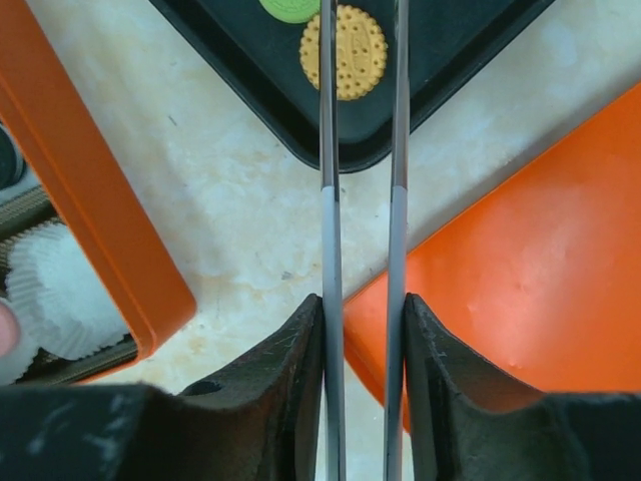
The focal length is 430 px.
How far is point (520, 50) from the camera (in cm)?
24.1
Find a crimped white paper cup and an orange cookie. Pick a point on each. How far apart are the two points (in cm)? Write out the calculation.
Crimped white paper cup: pixel (61, 301), depth ≈ 27.8 cm
Orange cookie: pixel (362, 47), depth ≈ 23.5 cm
Gap in the image plane ≈ 24.4 cm
Depth gap = 27.8 - 23.5 = 4.3 cm
Total distance = √(gap in the image plane² + depth gap²) = √(24.4² + 4.3²) = 24.8 cm
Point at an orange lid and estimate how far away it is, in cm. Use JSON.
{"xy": [613, 276], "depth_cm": 26.8}
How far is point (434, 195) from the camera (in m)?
0.265
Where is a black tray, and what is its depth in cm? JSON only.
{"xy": [462, 29], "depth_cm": 23.9}
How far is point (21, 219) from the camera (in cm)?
25.4
